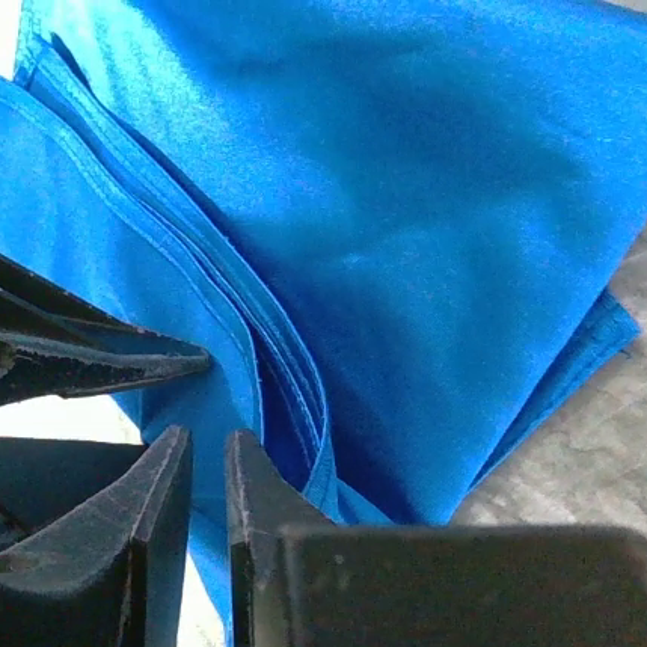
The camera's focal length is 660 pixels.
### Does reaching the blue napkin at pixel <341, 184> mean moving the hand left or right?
Right

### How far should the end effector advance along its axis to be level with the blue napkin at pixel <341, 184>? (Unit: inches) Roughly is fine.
2 in

